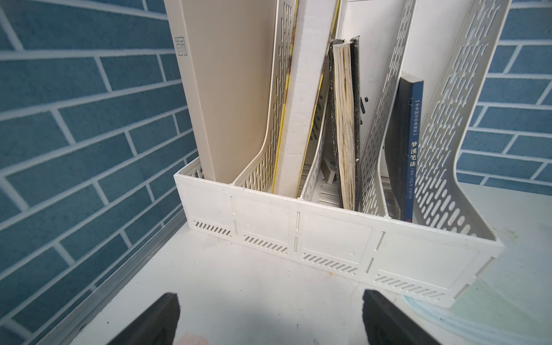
The distance from the camera to the spot at x=435, y=69 is three hundred one millimetres.
Taking depth into account, the spot at x=243, y=283 and the spot at x=435, y=69 are four hundred six millimetres apart.
From the lens, the spot at x=191, y=96 is about one hundred eighty-eight millimetres away.
Looking through the camera, the spot at x=143, y=84 is about two hundred seventy-seven millimetres away.
As the crow flies, the spot at x=334, y=147 to the spot at x=476, y=184 is three hundred sixty-three millimetres.
